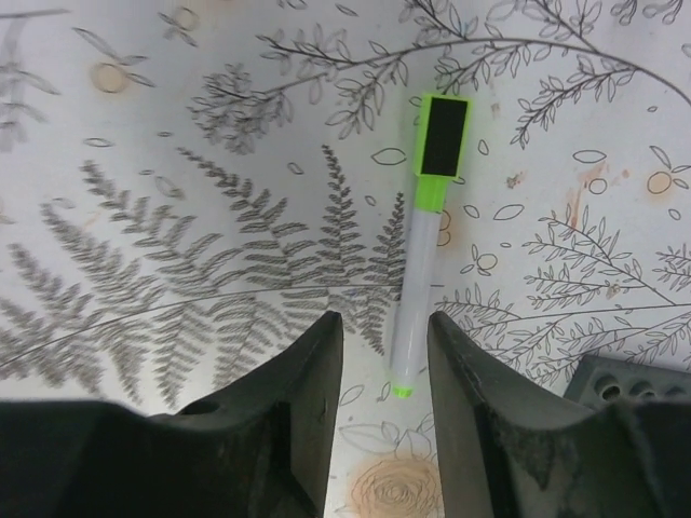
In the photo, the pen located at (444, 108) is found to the right of the gripper.
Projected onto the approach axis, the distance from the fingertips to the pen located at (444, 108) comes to 4 cm.
